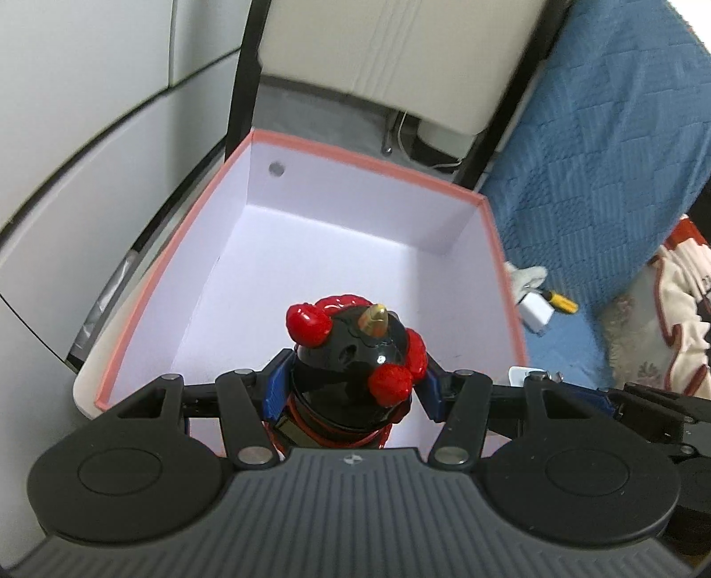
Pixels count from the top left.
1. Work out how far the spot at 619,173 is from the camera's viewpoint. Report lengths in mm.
Close to 360 millimetres.
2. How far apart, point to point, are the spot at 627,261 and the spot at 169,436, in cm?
About 66.5 centimetres.
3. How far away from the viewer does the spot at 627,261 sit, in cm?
45.9 centimetres or so.
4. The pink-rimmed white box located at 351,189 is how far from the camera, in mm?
That's 440 millimetres.
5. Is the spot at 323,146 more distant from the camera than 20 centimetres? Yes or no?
Yes
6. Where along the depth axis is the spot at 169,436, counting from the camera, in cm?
6.1 centimetres from the camera.
